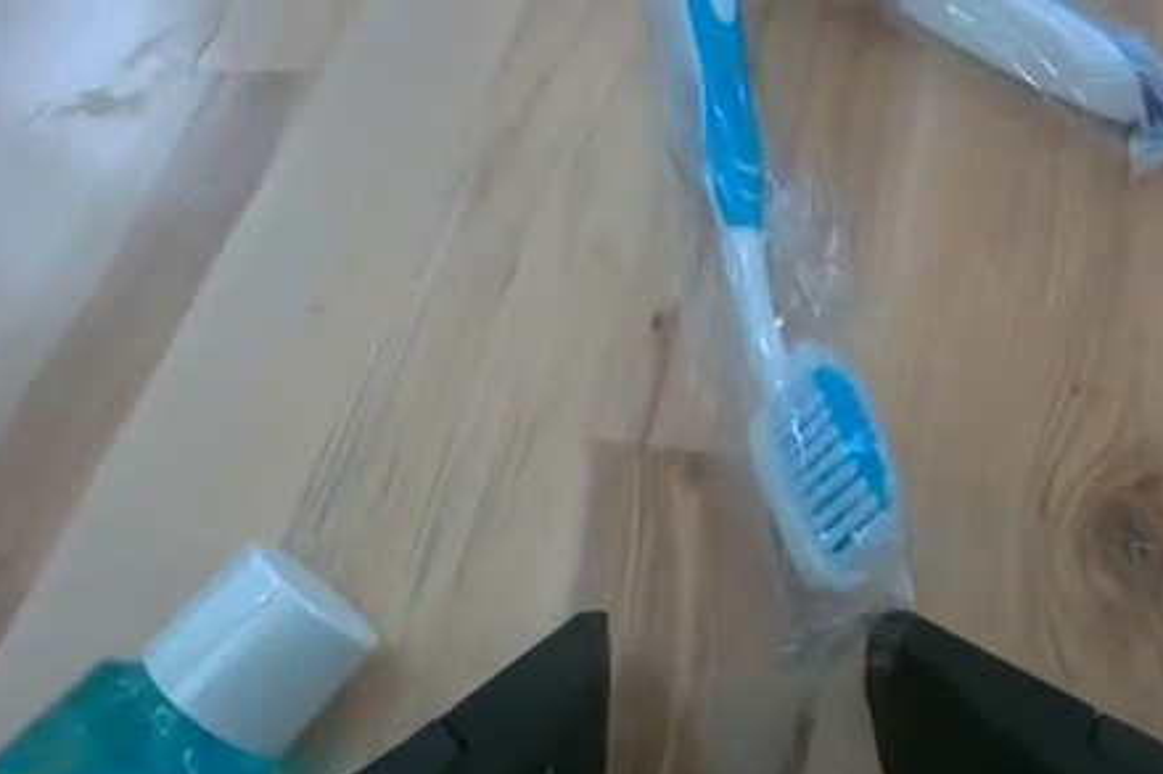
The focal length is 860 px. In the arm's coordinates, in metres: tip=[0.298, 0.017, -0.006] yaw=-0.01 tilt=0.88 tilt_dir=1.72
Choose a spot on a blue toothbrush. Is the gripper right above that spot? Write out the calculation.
Blue toothbrush: at (831, 476)
Where the gripper would land: (754, 650)
Offset right in the image ≈ 0.013 m
Offset up in the image ≈ 0.017 m
Image right, in the arm's axes = (cos(yaw), sin(yaw)) = (cos(-0.01), sin(-0.01)) = (1.000, -0.010)
Image up, in the arm's axes = (-sin(yaw), cos(yaw)) = (0.010, 1.000)
Move = offset right × image right + offset up × image up = 0.013 × (1.000, -0.010) + 0.017 × (0.010, 1.000) = (0.013, 0.017) m
Goal = tip + move = (0.298, 0.017) + (0.013, 0.017) = (0.311, 0.034) m
Length of the move = √(0.013² + 0.017²) = 0.021 m
Lined up (within 0.02 m)? 0.021 ≥ 0.02, so no
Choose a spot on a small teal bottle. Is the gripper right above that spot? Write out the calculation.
Small teal bottle: at (133, 727)
Where the gripper would land: (754, 650)
Offset right in the image ≈ -0.075 m
Offset up in the image ≈ -0.012 m
Image right, in the arm's axes = (cos(yaw), sin(yaw)) = (cos(-0.01), sin(-0.01)) = (1.000, -0.010)
Image up, in the arm's axes = (-sin(yaw), cos(yaw)) = (0.010, 1.000)
Move = offset right × image right + offset up × image up = -0.075 × (1.000, -0.010) + (-0.012) × (0.010, 1.000) = (-0.075, -0.011) m
Goal = tip + move = (0.298, 0.017) + (-0.075, -0.011) = (0.223, 0.006) m
Length of the move = √((-0.075)² + (-0.011)²) = 0.076 m
Lined up (within 0.02 m)? 0.076 ≥ 0.02, so no
